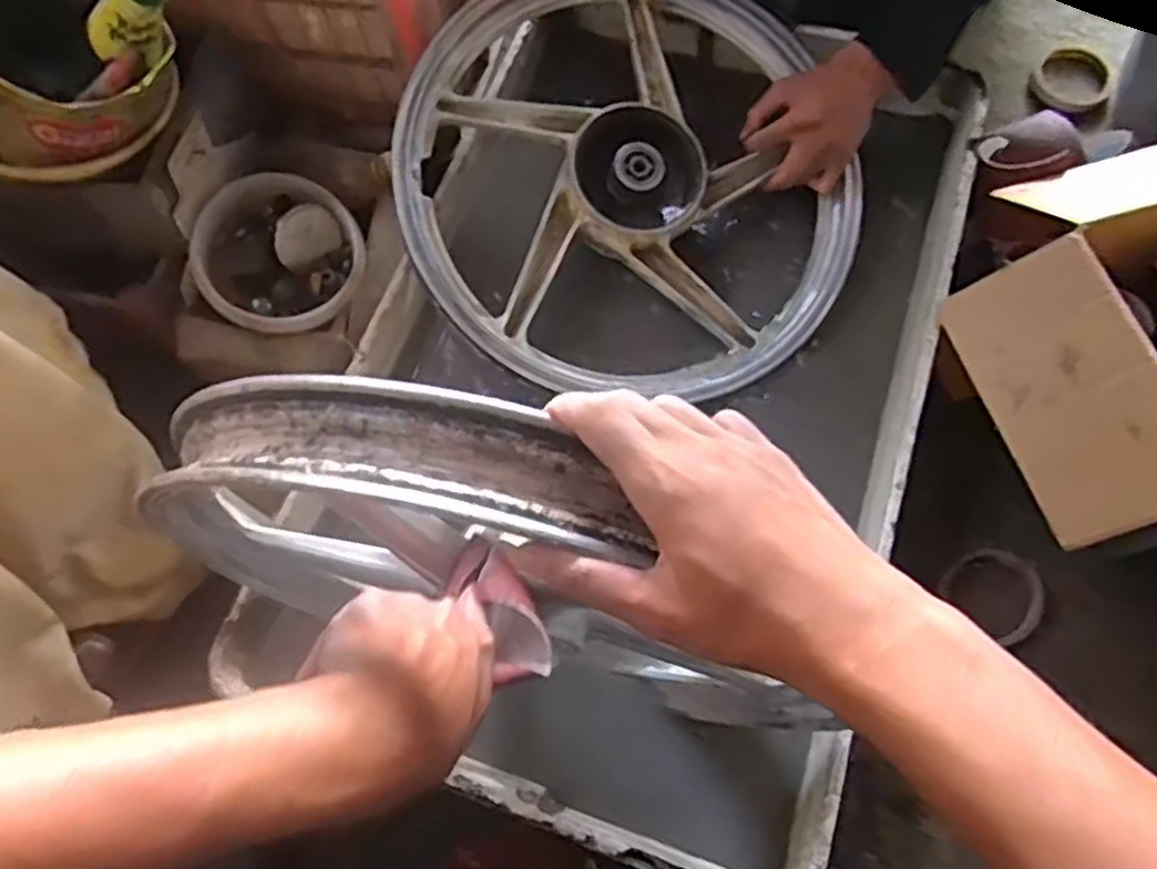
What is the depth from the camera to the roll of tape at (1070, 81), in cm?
89.2
